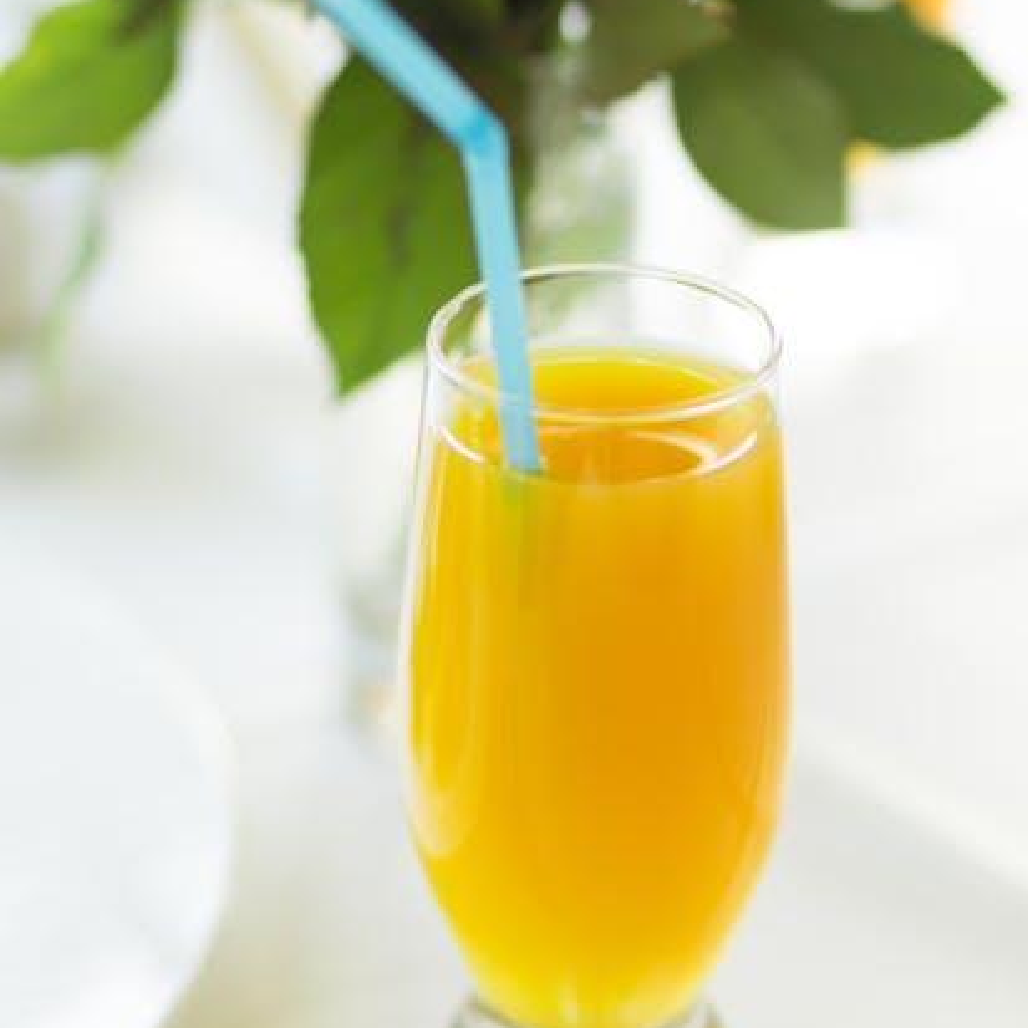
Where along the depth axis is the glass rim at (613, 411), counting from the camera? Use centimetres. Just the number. 59.6
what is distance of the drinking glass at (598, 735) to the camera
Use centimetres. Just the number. 61.3
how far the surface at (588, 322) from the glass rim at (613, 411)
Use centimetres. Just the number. 7.1
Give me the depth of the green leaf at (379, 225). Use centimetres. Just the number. 66.4
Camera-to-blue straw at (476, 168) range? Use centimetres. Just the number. 59.9
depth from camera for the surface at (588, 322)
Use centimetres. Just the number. 66.5
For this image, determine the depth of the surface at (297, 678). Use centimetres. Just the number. 78.8
